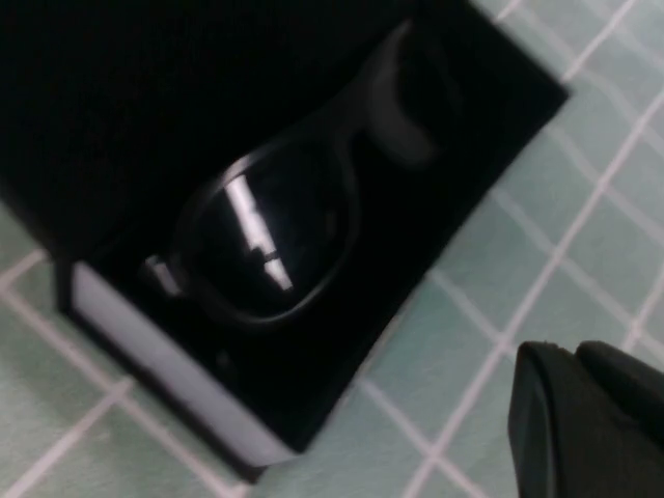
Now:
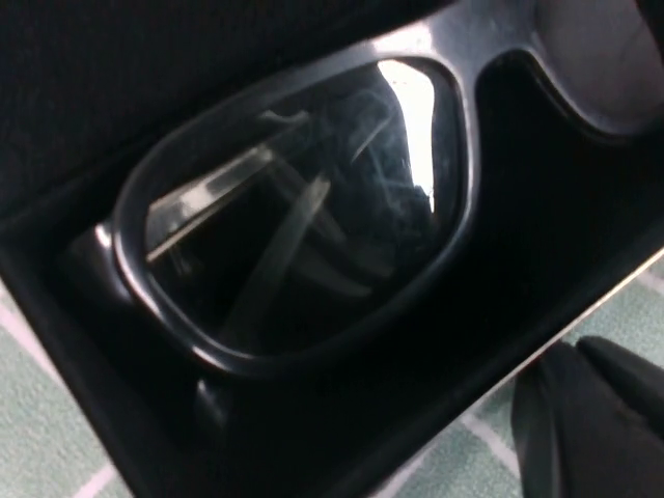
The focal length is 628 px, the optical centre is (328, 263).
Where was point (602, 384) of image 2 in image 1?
on the gripper
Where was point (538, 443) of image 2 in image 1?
on the gripper
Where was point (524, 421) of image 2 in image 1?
on the gripper
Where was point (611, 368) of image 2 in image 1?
on the gripper
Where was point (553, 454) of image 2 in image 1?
on the gripper
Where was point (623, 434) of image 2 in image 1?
on the gripper
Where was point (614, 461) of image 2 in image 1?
on the gripper
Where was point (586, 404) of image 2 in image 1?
on the gripper
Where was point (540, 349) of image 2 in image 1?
on the gripper
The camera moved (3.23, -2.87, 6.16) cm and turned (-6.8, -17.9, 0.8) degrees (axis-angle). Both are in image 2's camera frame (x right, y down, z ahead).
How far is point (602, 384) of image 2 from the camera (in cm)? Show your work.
In image 1: it moves with the camera, so can't triangulate
Estimated depth ≈ 9.5 cm
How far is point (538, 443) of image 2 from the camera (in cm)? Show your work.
In image 1: it moves with the camera, so can't triangulate
Estimated depth ≈ 9.8 cm
